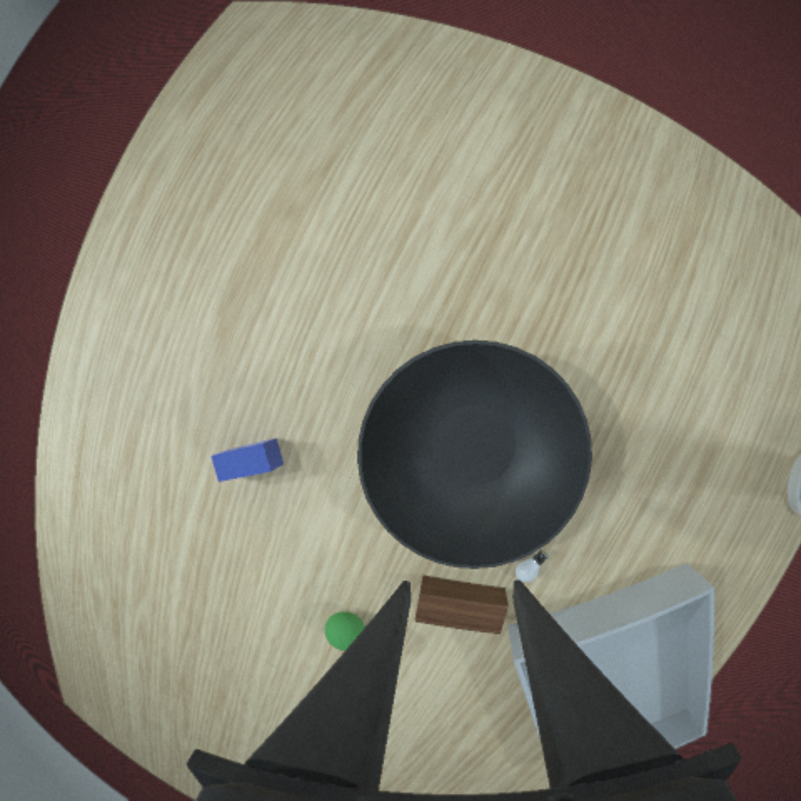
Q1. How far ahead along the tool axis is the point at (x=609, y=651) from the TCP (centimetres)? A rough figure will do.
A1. Estimated 21 cm.

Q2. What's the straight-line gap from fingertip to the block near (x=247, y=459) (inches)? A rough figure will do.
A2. 11 in away.

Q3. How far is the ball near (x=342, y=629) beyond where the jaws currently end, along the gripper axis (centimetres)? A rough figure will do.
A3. 18 cm or so.

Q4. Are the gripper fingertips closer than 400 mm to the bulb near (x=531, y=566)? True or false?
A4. true

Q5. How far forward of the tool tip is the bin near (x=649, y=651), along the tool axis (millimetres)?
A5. I'd say 205 mm.

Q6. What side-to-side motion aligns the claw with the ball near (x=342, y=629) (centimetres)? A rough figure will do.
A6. Something like 11 cm to the left.

